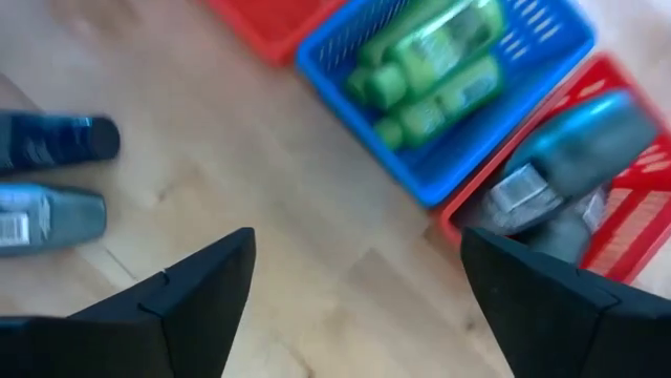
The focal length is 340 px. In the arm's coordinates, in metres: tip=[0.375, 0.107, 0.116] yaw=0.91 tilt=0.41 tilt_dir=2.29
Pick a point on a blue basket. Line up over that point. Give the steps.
Blue basket: at (524, 95)
Where the gripper would land: (333, 222)
Error right in the picture: about 0.116 m
Error up in the picture: about 0.081 m
Picture right, in the arm's axes = (cos(yaw), sin(yaw)) = (cos(0.91), sin(0.91)) = (0.614, 0.790)
Picture up, in the arm's axes = (-sin(yaw), cos(yaw)) = (-0.790, 0.614)
Move = error right * picture right + error up * picture up = 0.116 * (0.614, 0.790) + 0.081 * (-0.790, 0.614) = (0.007, 0.141) m
New position = tip + move = (0.375, 0.107) + (0.007, 0.141) = (0.382, 0.248) m
Length of the move = sqrt(0.007^2 + 0.141^2) = 0.141 m
Already lined up (within 0.02 m)? 0.141 >= 0.02, so no
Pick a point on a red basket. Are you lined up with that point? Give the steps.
Red basket: at (629, 231)
Where the gripper would land: (333, 222)
Error right in the picture: about 0.195 m
Error up in the picture: about -0.004 m
Picture right, in the arm's axes = (cos(yaw), sin(yaw)) = (cos(0.91), sin(0.91)) = (0.614, 0.790)
Picture up, in the arm's axes = (-sin(yaw), cos(yaw)) = (-0.790, 0.614)
Move = error right * picture right + error up * picture up = 0.195 * (0.614, 0.790) + (-0.004) * (-0.790, 0.614) = (0.123, 0.152) m
New position = tip + move = (0.375, 0.107) + (0.123, 0.152) = (0.498, 0.259) m
Length of the move = sqrt(0.123^2 + 0.152^2) = 0.196 m
Lined up (within 0.02 m)? 0.196 >= 0.02, so no
